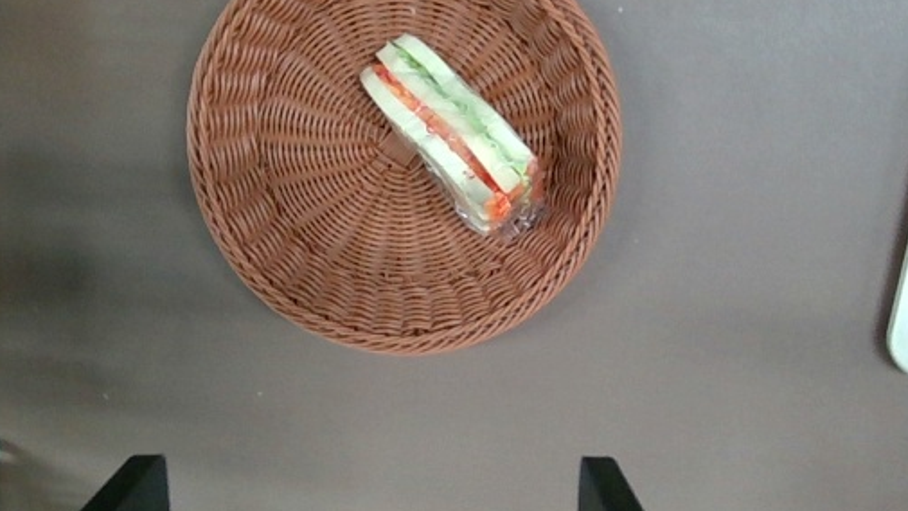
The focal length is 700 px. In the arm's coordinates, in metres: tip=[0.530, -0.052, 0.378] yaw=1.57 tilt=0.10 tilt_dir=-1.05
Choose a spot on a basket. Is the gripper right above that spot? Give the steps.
Basket: at (331, 220)
Going straight down, the gripper lands at: (453, 210)
Error right in the picture ≈ -0.092 m
Error up in the picture ≈ -0.009 m
Picture right, in the arm's axes = (cos(yaw), sin(yaw)) = (cos(1.57), sin(1.57)) = (0.001, 1.000)
Picture up, in the arm's axes = (-sin(yaw), cos(yaw)) = (-1.000, 0.001)
Move = error right × picture right + error up × picture up = -0.092 × (0.001, 1.000) + (-0.009) × (-1.000, 0.001) = (0.009, -0.092) m
Target = tip + move = (0.530, -0.052) + (0.009, -0.092) = (0.539, -0.144) m
Distance to move = √(0.009² + (-0.092)²) = 0.092 m
Lined up (within 0.02 m)? 0.092 ≥ 0.02, so no
